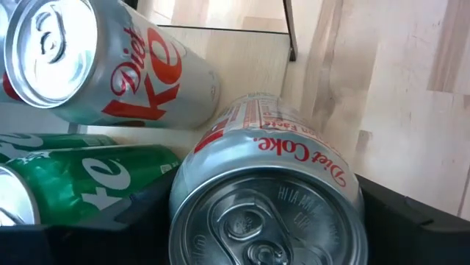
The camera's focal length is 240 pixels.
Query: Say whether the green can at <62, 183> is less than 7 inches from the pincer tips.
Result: Yes
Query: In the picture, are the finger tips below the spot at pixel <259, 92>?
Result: Yes.
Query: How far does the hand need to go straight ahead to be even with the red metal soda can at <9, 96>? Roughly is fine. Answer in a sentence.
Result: Along where the gripper points, the separation between its tips and the red metal soda can at <9, 96> is 3 centimetres.
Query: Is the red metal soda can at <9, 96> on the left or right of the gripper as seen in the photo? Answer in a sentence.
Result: Horizontally, the red metal soda can at <9, 96> is offset from the gripper to the left.
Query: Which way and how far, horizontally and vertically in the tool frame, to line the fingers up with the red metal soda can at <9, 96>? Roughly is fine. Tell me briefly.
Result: The gripper should go 14 centimetres left and 3 centimetres up.
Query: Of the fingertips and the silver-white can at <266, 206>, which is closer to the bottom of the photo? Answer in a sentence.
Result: The silver-white can at <266, 206> is closer to the bottom edge than the fingertips.
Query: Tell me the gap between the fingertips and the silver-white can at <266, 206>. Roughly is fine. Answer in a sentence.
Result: The separation between the fingertips and the silver-white can at <266, 206> measures 4 centimetres.
